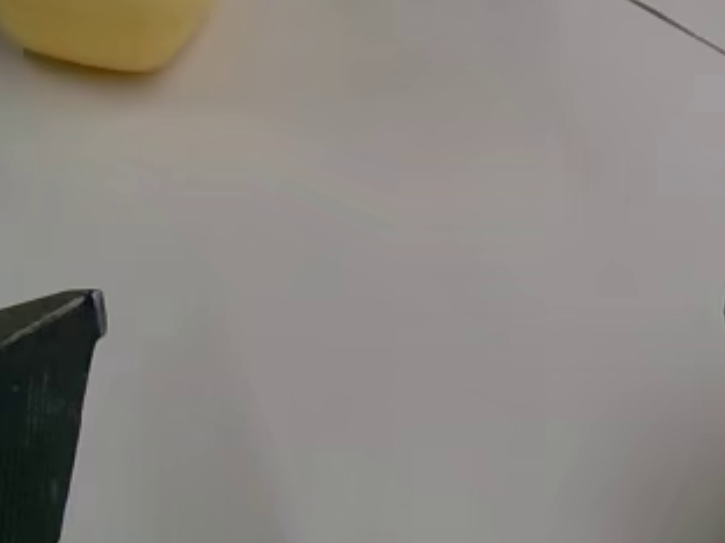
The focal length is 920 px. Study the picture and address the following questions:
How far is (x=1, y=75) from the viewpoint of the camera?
0.24 meters

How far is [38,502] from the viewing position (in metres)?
0.08

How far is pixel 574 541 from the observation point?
0.591ft

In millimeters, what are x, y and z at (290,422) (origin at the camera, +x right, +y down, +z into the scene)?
(-15, 31, 186)

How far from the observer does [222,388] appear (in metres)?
0.19

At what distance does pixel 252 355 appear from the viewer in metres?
0.20

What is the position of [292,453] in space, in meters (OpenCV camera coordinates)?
(-0.014, 0.036, 0.182)

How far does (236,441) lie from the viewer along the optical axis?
0.592 feet

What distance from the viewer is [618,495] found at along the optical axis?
18.9 centimetres

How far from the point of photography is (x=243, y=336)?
0.20 m

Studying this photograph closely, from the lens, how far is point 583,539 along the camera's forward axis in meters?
0.18

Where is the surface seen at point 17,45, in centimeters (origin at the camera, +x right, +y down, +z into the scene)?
(-9.3, -6.1, 24.7)
